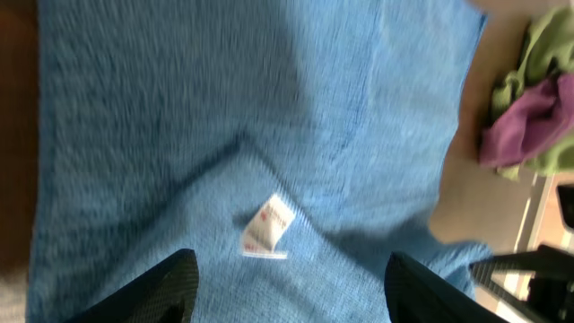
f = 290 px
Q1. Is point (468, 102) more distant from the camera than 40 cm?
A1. No.

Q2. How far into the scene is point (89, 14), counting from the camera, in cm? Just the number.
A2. 8.6

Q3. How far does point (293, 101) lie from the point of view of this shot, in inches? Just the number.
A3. 5.8

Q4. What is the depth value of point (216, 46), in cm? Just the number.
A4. 11.5

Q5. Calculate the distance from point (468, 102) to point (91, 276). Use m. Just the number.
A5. 0.360

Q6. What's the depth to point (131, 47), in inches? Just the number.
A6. 3.8

